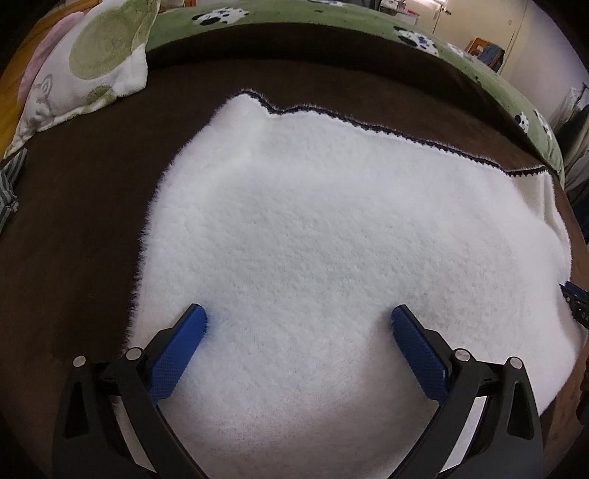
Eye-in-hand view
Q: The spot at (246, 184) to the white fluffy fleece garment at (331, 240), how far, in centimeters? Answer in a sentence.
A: The spot at (246, 184) and the white fluffy fleece garment at (331, 240) sit about 6.8 cm from each other.
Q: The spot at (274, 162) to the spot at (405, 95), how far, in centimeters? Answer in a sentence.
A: The spot at (274, 162) and the spot at (405, 95) sit about 33.9 cm from each other.
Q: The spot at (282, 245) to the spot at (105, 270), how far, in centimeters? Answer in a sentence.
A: The spot at (282, 245) and the spot at (105, 270) sit about 13.3 cm from each other.
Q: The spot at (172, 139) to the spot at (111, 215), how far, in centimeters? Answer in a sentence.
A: The spot at (172, 139) and the spot at (111, 215) sit about 10.3 cm from each other.
